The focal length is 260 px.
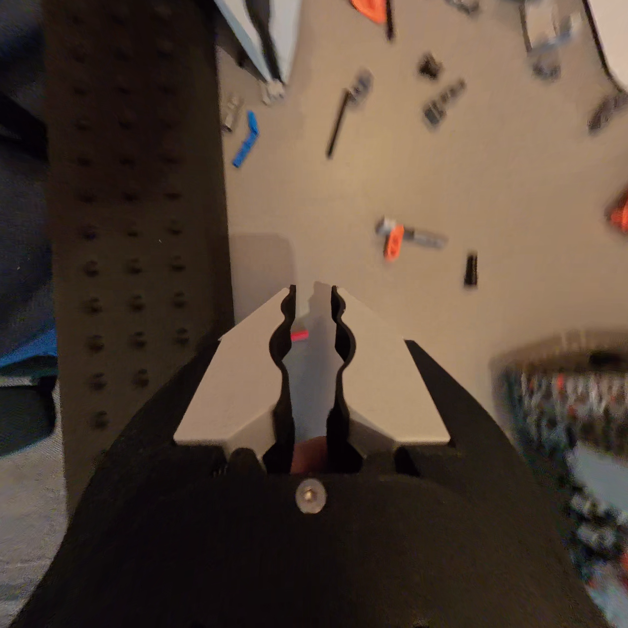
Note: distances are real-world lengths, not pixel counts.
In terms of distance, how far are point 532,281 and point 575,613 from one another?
196 mm

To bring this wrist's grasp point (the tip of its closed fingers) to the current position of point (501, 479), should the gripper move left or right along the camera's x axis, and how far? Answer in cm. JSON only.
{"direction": "right", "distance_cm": 3.9}

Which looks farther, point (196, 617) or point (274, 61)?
point (274, 61)

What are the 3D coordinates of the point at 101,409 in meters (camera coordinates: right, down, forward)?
(-0.119, 0.053, 0.148)

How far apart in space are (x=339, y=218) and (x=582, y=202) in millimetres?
175

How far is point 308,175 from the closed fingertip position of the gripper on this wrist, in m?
0.085

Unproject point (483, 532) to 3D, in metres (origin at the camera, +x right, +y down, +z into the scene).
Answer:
(0.029, 0.037, 0.045)

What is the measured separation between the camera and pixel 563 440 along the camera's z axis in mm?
142

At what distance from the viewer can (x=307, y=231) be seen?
179 millimetres

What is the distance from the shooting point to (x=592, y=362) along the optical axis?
0.588 ft

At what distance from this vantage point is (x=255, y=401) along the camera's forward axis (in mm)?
72

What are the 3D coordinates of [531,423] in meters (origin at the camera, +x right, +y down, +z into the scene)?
(0.128, 0.064, 0.155)

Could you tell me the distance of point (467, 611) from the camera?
3.8 cm

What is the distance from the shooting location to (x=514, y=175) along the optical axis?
0.614ft

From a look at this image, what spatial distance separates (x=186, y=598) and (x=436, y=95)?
10.52 inches

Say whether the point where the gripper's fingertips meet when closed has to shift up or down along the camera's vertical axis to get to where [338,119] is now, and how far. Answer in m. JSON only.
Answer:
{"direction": "up", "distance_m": 0.116}

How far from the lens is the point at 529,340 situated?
0.599ft

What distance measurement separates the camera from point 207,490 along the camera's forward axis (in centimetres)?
5.0

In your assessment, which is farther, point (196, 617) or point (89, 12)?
point (89, 12)

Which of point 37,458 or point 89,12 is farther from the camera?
point 37,458

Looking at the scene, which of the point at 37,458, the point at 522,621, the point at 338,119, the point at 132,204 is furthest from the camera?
the point at 37,458

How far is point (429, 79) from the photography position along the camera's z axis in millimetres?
187

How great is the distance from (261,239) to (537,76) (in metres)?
0.232

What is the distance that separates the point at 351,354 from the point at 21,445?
1.399 ft

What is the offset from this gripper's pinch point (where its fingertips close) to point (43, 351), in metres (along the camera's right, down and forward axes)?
(-0.300, 0.056, 0.140)

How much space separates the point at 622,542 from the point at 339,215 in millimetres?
230

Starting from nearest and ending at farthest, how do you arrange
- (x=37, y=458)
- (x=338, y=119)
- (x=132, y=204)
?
(x=132, y=204), (x=338, y=119), (x=37, y=458)
